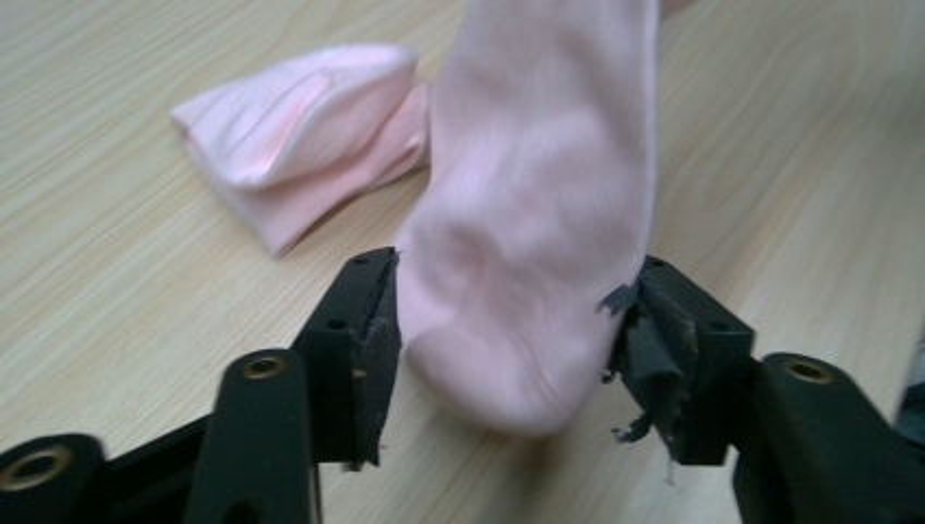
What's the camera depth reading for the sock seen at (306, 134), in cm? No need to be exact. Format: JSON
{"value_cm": 14}

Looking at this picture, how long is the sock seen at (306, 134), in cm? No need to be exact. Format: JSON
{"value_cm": 8}

